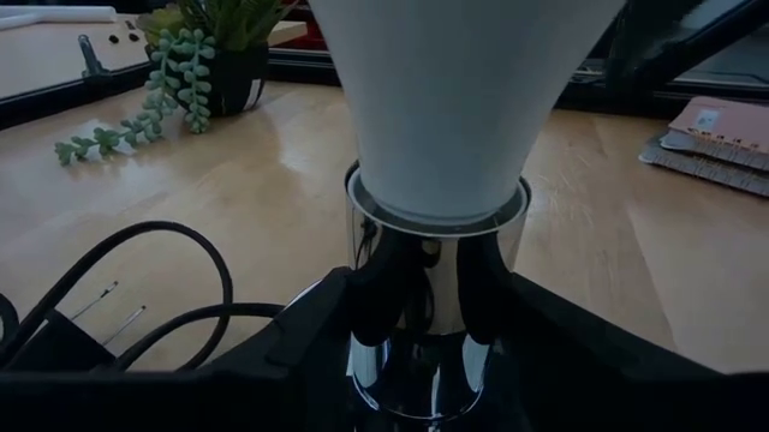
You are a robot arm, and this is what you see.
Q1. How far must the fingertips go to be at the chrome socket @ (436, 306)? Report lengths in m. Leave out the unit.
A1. 0.02

